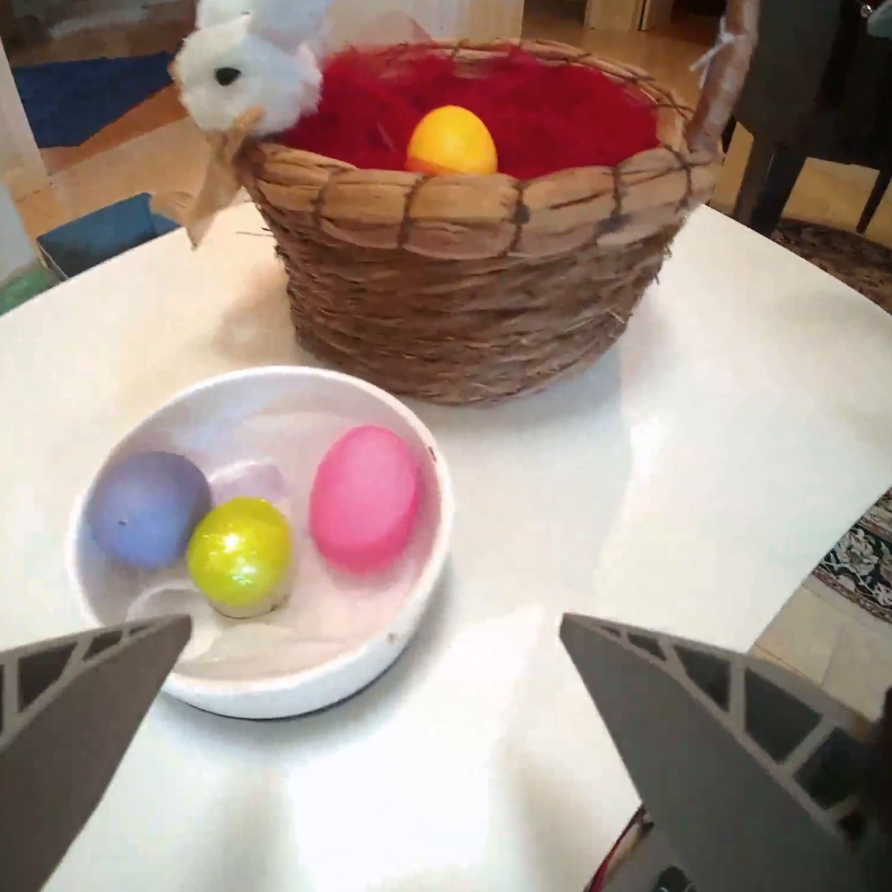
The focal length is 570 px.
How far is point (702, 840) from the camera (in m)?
0.069
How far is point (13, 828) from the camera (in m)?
0.061
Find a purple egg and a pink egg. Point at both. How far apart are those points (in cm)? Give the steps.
Purple egg: pixel (150, 499), depth ≈ 19.5 cm
Pink egg: pixel (366, 483), depth ≈ 20.4 cm
Gap in the image plane ≈ 7.5 cm
Depth gap = 20.4 - 19.5 = 0.9 cm
Distance = sqrt(gap in the image plane^2 + depth gap^2) = sqrt(7.5^2 + 0.9^2) = 7.6 cm
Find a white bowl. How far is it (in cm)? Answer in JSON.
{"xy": [256, 429], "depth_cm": 25.1}
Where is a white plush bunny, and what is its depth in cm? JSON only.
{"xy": [240, 62], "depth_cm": 21.3}
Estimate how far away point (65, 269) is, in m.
1.397
